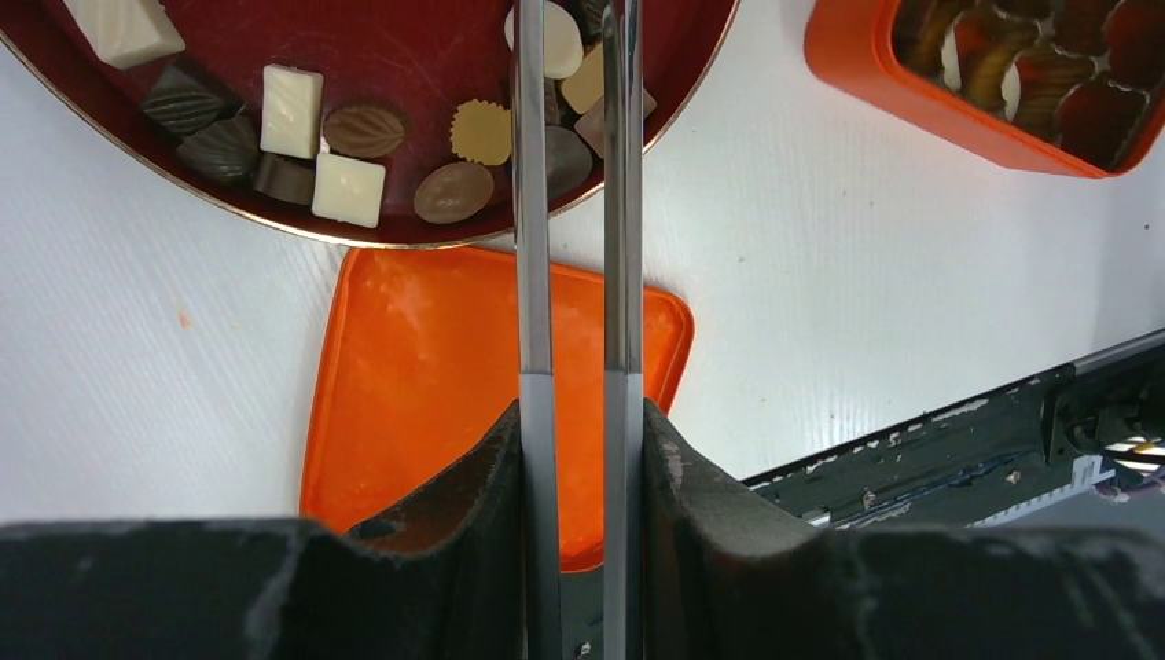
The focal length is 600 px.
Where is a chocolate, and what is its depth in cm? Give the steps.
Position in the image: (220, 150)
Endpoints: (194, 169), (254, 139)
Size in pixels = sqrt((254 - 194)^2 + (169 - 139)^2) = 67 px
Actual size ≈ 2.5 cm
Depth = focal length * actual size / size in pixels = 600 * 2.5 / 67 = 22.4 cm
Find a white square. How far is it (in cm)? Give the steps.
Position in the image: (349, 179)
Endpoints: (341, 220), (354, 160)
Size in pixels = sqrt((354 - 341)^2 + (220 - 160)^2) = 61 px
Actual size ≈ 2.6 cm
Depth = focal length * actual size / size in pixels = 600 * 2.6 / 61 = 25.6 cm
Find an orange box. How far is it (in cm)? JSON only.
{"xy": [851, 58], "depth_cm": 27.4}
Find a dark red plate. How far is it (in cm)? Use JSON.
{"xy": [414, 55], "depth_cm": 25.5}
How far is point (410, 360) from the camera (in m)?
0.305
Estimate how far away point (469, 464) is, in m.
0.100
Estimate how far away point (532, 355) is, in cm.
10.9
